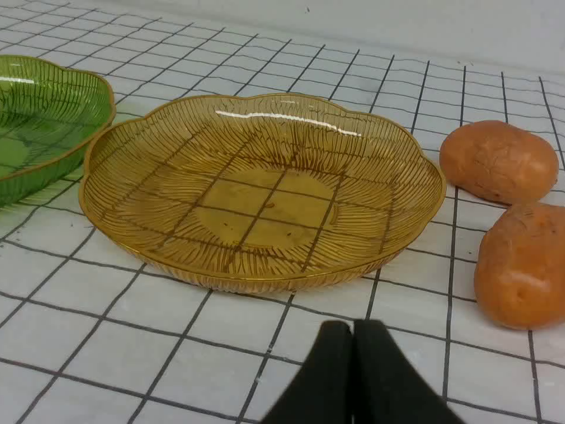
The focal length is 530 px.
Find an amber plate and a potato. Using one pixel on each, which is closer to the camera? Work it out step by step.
Amber plate: pixel (267, 193), depth ≈ 41.6 cm
Potato: pixel (534, 255), depth ≈ 29.3 cm
Depths: 29.3 < 41.6
Answer: potato
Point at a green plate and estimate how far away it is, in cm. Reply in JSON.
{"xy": [29, 106], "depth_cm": 48.2}
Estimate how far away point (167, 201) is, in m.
0.39
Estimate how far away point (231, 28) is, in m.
0.74
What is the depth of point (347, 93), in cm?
59.2
